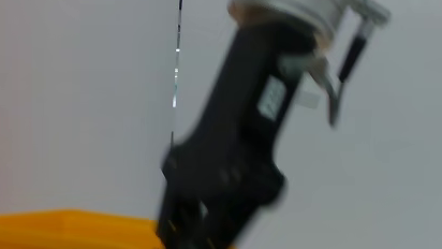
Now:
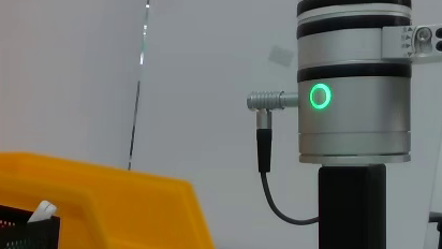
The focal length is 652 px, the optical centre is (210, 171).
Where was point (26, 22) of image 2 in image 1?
[64, 86]
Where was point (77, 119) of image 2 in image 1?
[115, 173]
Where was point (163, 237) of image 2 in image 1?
out of view
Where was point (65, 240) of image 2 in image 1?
out of view
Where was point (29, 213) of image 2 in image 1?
out of view
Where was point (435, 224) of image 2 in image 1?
out of view
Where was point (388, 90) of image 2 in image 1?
moved
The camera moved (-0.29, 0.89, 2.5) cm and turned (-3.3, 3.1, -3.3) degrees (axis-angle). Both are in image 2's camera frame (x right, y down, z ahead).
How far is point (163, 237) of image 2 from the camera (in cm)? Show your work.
In image 1: out of view, so can't triangulate
Depth by eye ≈ 54.1 cm
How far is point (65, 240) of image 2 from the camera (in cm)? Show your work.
In image 1: out of view, so can't triangulate
Depth by eye ≈ 43.0 cm
